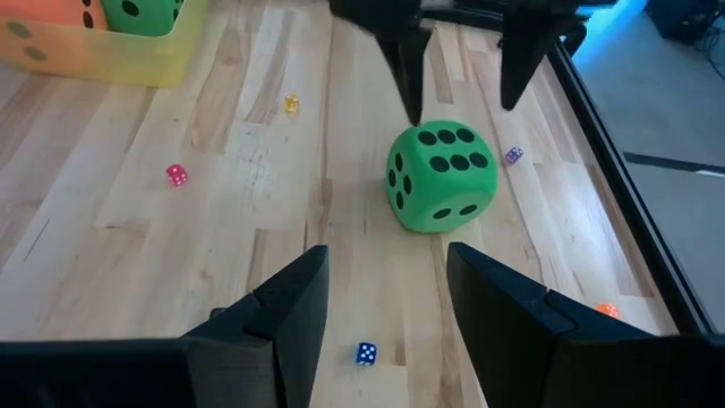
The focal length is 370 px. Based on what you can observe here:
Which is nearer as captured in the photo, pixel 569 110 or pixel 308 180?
pixel 308 180

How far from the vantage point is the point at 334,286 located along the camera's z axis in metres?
0.31

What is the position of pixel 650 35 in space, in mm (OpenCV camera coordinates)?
(2137, -1222, 2677)

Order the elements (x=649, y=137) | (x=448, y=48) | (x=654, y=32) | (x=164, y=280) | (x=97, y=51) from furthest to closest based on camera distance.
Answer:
(x=654, y=32), (x=649, y=137), (x=448, y=48), (x=97, y=51), (x=164, y=280)

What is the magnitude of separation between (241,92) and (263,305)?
39.8cm

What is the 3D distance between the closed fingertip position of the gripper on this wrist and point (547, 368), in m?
0.05

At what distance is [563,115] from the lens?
0.51 m

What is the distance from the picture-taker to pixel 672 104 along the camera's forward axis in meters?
2.19

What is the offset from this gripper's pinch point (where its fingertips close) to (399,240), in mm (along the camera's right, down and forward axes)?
(26, 18, 239)

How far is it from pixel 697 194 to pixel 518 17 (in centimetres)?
218.3

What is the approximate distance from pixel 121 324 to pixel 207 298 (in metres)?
0.06

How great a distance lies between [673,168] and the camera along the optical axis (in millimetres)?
1880

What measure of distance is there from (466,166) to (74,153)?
1.164 feet

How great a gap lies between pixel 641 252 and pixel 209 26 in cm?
58.2

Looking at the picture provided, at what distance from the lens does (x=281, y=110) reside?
1.365 ft

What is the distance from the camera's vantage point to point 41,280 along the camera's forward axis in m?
0.27

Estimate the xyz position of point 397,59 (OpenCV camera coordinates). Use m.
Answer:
(0.025, -0.095, 0.246)

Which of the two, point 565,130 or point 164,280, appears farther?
point 565,130

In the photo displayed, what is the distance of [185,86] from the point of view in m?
0.41

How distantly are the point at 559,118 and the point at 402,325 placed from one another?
0.38 meters

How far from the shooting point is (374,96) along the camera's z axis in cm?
45.8

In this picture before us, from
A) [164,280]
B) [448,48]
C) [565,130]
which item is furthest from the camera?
[448,48]

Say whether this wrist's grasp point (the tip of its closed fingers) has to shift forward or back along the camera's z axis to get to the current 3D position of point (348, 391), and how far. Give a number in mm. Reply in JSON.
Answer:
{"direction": "forward", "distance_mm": 160}

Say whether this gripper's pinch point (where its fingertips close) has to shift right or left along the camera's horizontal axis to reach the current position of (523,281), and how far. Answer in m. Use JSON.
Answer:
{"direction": "right", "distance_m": 0.025}

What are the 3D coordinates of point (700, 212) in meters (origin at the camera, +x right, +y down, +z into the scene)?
(1.616, 0.049, 1.728)

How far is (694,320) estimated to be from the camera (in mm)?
339

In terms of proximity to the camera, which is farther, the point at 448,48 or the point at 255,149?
the point at 448,48
